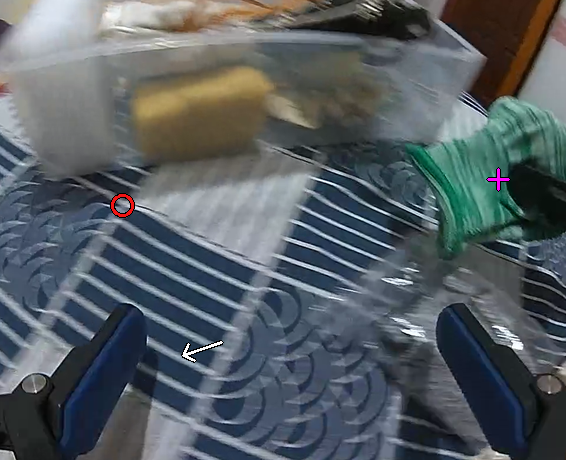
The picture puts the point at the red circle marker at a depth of 16 cm.
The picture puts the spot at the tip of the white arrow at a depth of 13 cm.
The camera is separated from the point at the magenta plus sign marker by 13 cm.
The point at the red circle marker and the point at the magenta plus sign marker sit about 17 cm from each other.
